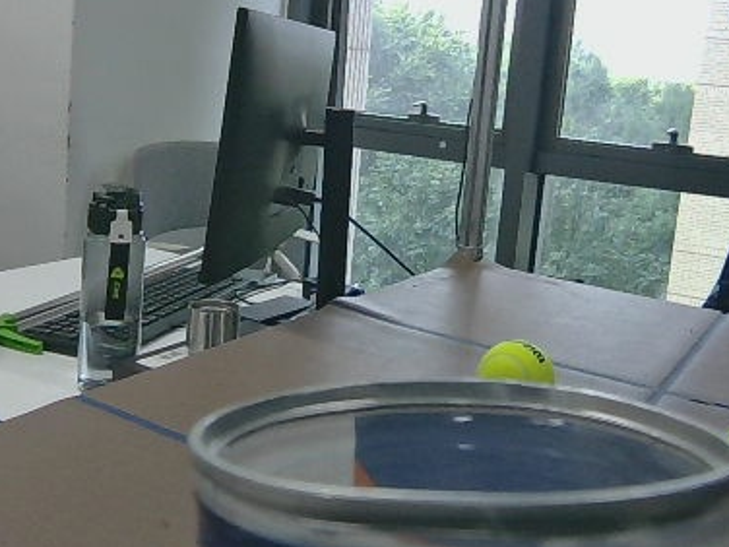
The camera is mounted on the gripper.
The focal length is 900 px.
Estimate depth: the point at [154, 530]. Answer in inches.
The point at [154, 530] sits about 22.7 in away.
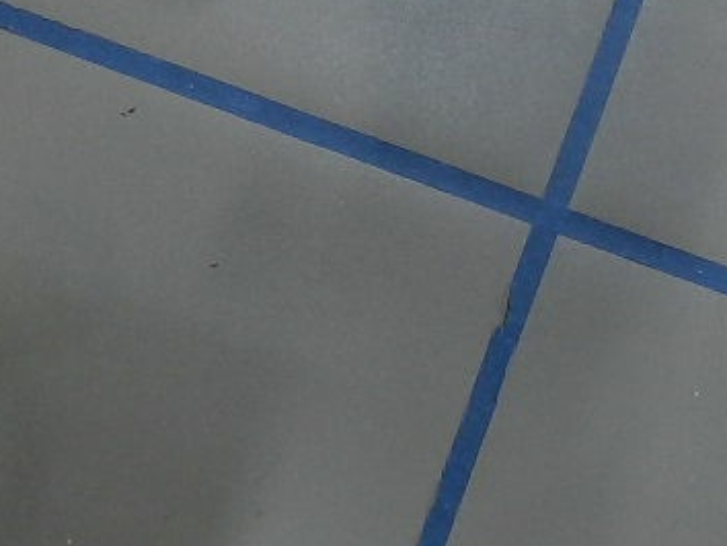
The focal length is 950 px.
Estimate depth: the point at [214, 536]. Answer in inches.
The point at [214, 536] sits about 13.4 in away.
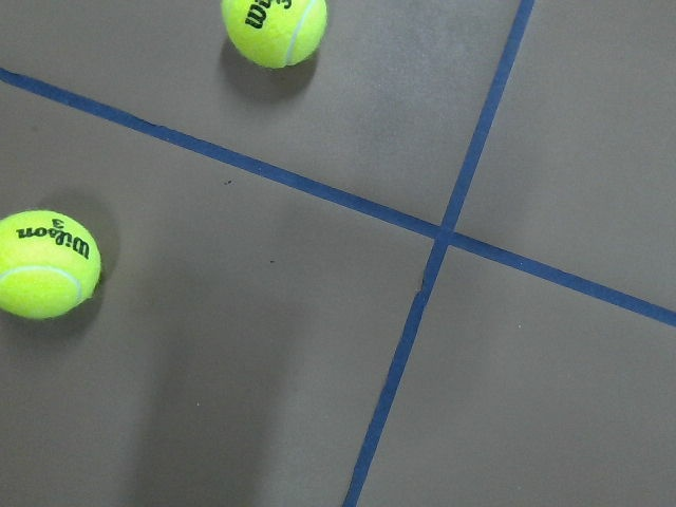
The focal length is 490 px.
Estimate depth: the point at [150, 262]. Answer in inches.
The point at [150, 262] sits about 13.7 in away.
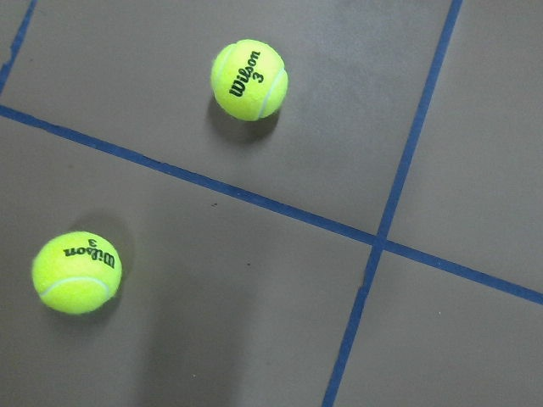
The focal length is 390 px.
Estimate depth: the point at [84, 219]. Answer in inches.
The point at [84, 219] sits about 14.8 in away.
